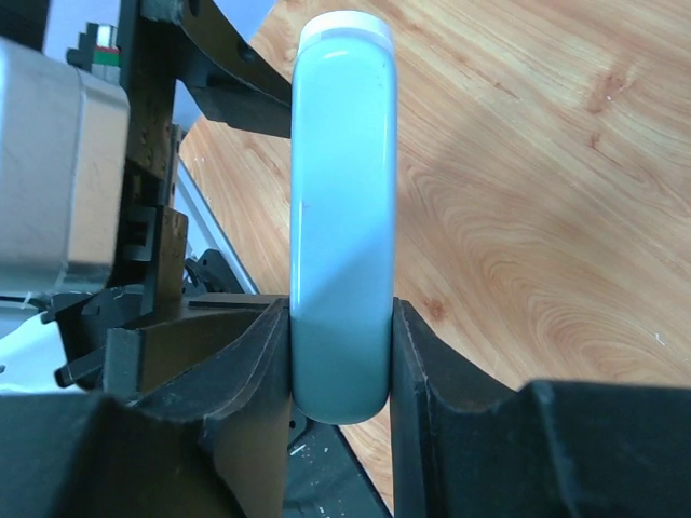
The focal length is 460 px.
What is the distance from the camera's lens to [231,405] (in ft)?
0.228

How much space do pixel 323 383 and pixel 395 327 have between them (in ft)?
0.083

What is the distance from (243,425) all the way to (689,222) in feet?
0.866

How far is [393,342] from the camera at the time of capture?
0.119m

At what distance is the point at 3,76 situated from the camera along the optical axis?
7.1cm

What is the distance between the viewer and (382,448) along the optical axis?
12.75 inches

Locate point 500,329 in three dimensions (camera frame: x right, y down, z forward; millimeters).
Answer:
(97, 44, 290)

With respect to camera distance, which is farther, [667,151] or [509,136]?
[509,136]

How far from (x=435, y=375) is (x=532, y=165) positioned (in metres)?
0.247

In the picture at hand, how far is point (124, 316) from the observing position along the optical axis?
29.5cm

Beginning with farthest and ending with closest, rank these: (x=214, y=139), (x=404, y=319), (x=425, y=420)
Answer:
(x=214, y=139) → (x=404, y=319) → (x=425, y=420)

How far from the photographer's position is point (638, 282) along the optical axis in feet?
0.828

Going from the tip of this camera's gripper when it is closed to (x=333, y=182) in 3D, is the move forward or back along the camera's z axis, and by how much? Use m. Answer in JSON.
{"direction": "back", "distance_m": 0.031}

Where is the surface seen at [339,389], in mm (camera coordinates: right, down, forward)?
(-2, 35, 124)

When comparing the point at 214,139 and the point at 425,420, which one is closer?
the point at 425,420

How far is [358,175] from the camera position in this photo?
118mm

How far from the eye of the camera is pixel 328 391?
0.407 ft

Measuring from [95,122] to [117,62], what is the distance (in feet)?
0.186

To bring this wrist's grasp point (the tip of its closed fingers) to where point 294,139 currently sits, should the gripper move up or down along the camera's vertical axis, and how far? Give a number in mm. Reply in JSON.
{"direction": "up", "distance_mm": 48}

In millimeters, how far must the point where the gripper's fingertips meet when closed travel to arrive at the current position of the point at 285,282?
253

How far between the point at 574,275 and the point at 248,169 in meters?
0.303

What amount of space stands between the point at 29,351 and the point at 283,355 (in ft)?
0.811

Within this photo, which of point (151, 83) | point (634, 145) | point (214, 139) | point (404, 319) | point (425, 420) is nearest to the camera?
point (425, 420)

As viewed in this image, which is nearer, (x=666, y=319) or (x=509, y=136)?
(x=666, y=319)

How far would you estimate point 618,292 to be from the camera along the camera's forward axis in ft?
0.844

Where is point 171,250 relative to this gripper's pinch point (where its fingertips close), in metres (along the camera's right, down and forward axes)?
(-0.063, -0.020, 0.038)

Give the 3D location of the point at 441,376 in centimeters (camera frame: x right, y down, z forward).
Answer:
(1.7, 2.1, 8.5)
